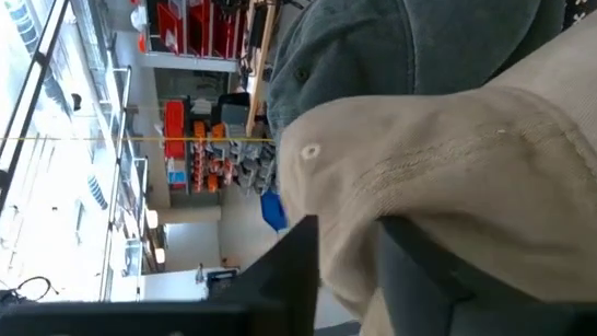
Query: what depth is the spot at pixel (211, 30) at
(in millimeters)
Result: 4518 mm
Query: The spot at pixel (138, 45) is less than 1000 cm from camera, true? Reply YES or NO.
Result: YES
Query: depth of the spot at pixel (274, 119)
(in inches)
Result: 10.1 in
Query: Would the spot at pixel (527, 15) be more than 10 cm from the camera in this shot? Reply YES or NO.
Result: YES
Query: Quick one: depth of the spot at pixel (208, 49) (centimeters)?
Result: 480.7 cm
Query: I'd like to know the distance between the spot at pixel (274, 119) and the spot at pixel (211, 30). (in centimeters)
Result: 471.0 cm
